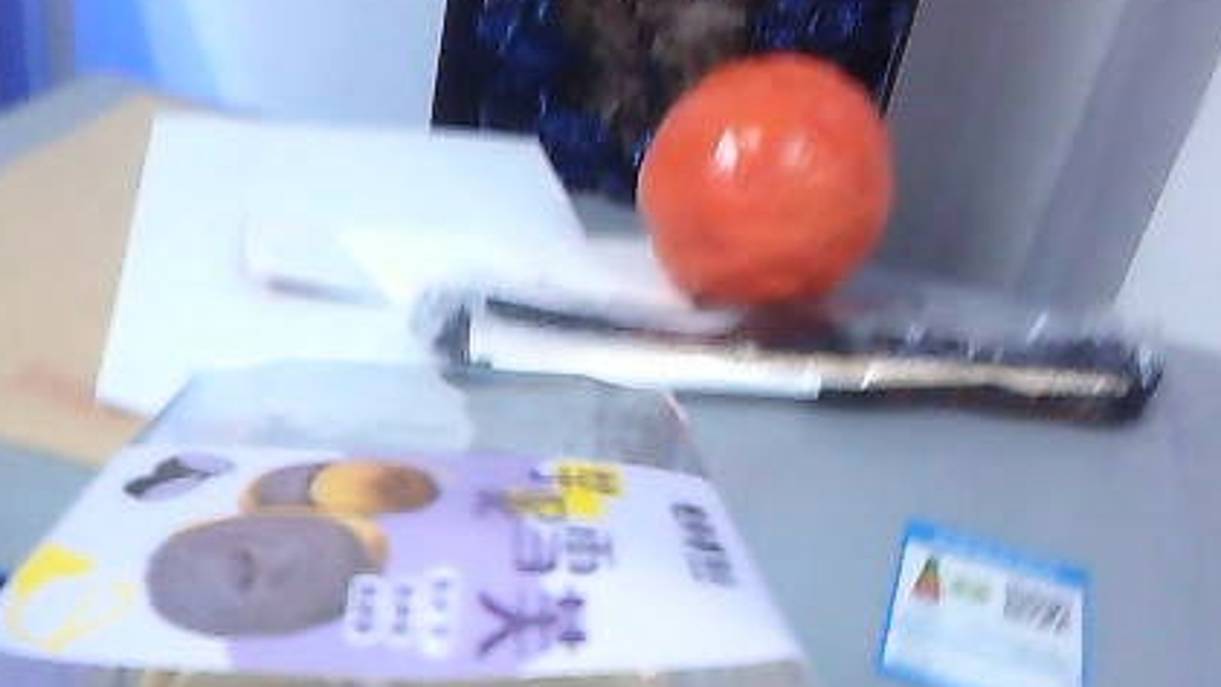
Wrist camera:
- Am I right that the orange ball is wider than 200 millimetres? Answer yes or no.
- no
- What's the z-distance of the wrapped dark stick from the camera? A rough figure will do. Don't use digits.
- three hundred eighty-four millimetres
